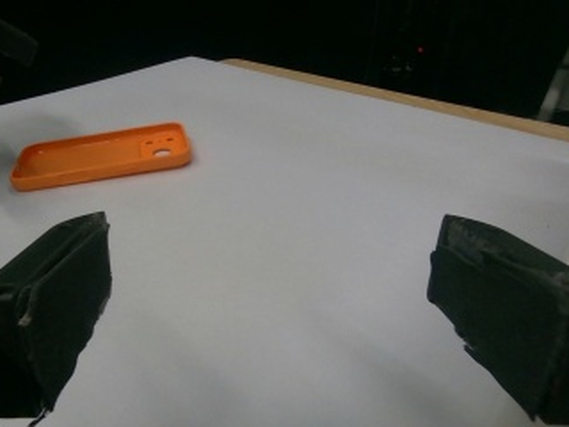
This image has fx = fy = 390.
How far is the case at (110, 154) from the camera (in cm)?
34.0
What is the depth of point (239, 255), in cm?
24.2
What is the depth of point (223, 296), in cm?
21.5
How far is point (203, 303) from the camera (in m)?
0.211
